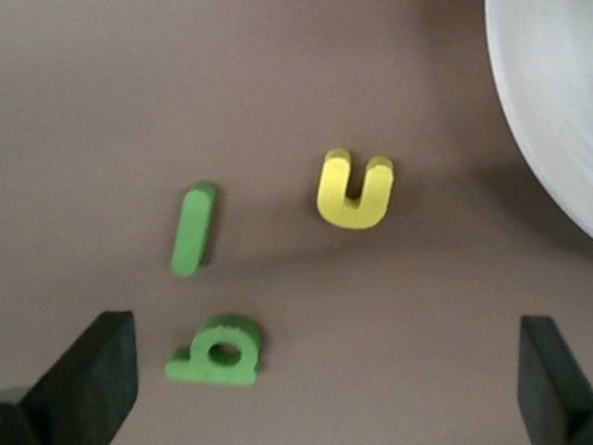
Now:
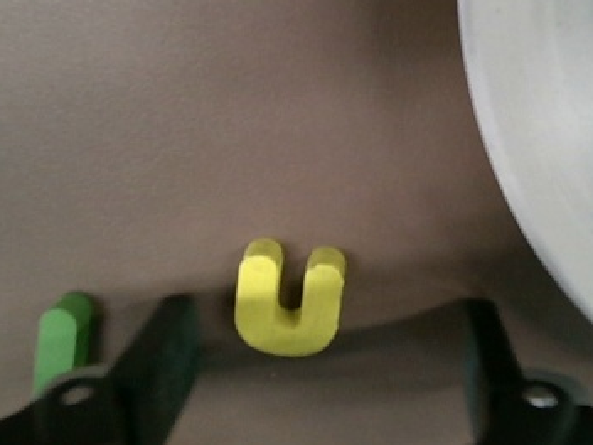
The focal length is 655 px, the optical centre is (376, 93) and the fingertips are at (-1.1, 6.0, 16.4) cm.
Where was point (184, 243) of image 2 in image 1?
[283, 149]
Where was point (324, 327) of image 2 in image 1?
[378, 209]
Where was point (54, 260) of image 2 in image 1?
[193, 158]
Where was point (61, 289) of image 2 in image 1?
[196, 178]
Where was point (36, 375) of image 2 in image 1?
[178, 237]
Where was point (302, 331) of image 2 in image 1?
[362, 211]
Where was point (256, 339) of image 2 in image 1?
[331, 217]
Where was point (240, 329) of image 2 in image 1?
[320, 209]
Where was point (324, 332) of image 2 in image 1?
[377, 212]
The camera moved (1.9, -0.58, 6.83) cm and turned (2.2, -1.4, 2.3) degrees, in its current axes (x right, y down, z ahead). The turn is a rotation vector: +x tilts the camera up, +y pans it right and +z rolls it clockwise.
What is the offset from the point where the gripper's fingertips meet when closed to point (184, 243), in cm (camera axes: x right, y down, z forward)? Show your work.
In image 1: (283, 149)
Lens distortion: small
Without the rotation = (283, 149) rotated by (-2.2, 1.4, -2.3) degrees = (302, 178)
Disparity in x = 302 − 184 = 118 px
Pixels from centre = 302 − 376 = -74 px
Depth = (focal length × move right − pixels from centre × move ahead) ÷ disparity = (655 × 1.9 − (-74) × 6.83) ÷ 118 = (1244.5 − (-505.42)) ÷ 118 = 1749.92 ÷ 118 = 14.8 cm
Right of the camera = (x − centre x) × depth ÷ focal length = (184 − 376) × 14.8 ÷ 655 = -4.3 cm
Down from the camera = (y − centre y) × depth ÷ focal length = (243 − 93) × 14.8 ÷ 655 = 3.4 cm
Offset = (right, down, depth) − fingertips = (-4.3, 3.4, 14.8) − (-1.1, 6.0, 16.4) = (-3.2, -2.6, -1.6) cm
Between the fingers? no
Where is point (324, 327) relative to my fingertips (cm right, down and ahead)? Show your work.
In image 1: (378, 209)
Lens distortion: small
Without the rotation = (378, 209) rotated by (-2.2, 1.4, -2.3) degrees = (399, 235)
Disparity in y = 235 − 327 = -92 px
Pixels from centre = 235 − 93 = 142 px
Depth = (focal length × move down − pixels from centre × move ahead) ÷ disparity = (655 × (-0.58) − 142 × 6.83) ÷ (-92) = (-379.9 − 969.86) ÷ (-92) = -1349.76 ÷ (-92) = 14.7 cm
Right of the camera = (x − centre x) × depth ÷ focal length = (324 − 376) × 14.7 ÷ 655 = -1.2 cm
Down from the camera = (y − centre y) × depth ÷ focal length = (327 − 93) × 14.7 ÷ 655 = 5.3 cm
Offset = (right, down, depth) − fingertips = (-1.2, 5.3, 14.7) − (-1.1, 6.0, 16.4) = (-0.1, -0.7, -1.7) cm
Between the fingers? yes
